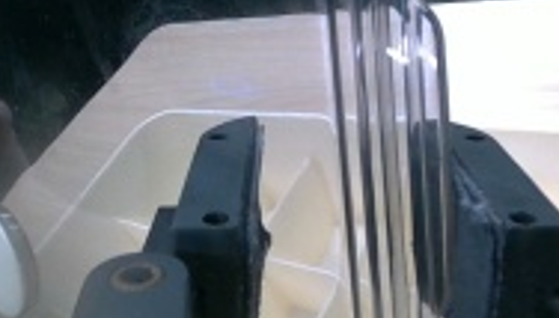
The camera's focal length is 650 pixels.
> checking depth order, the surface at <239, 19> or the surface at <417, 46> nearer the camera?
the surface at <417, 46>
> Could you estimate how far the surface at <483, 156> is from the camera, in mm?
approximately 93 mm
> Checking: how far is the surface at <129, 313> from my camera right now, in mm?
approximately 61 mm
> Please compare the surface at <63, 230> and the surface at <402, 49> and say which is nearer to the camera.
the surface at <402, 49>
